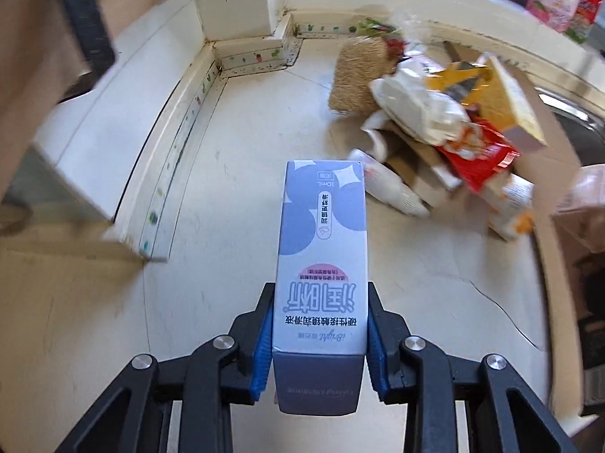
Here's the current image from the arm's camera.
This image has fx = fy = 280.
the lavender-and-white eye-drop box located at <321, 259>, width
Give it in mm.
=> ~35 mm.
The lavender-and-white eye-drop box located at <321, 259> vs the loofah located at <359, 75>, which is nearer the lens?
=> The lavender-and-white eye-drop box.
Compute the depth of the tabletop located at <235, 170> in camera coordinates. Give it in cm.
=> ~23.8 cm.
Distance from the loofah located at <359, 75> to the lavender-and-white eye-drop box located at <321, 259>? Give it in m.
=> ~0.190 m.
